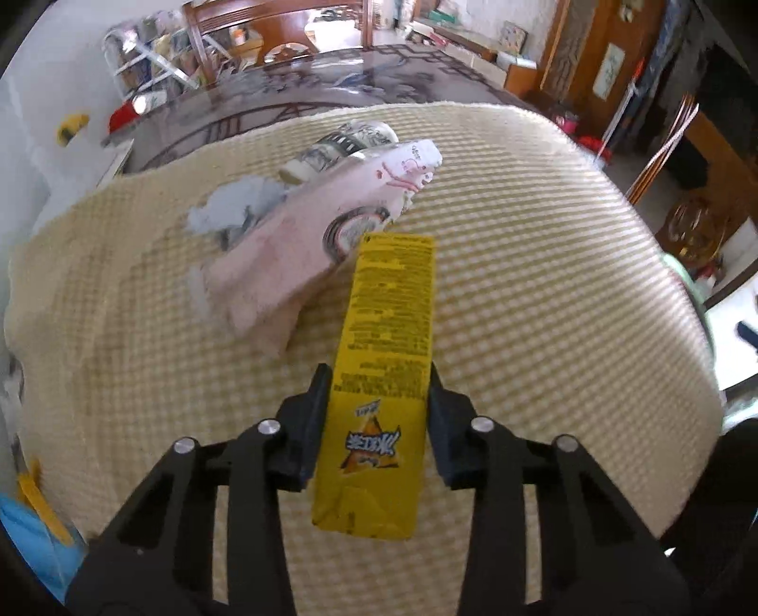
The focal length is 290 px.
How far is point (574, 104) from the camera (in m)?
1.592
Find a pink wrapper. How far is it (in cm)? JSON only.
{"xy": [308, 247], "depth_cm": 14.2}
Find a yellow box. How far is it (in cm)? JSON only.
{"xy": [383, 379], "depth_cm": 10.6}
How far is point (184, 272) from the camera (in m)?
0.196
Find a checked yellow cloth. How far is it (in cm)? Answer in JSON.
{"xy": [544, 308], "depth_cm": 18.9}
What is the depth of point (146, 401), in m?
0.148
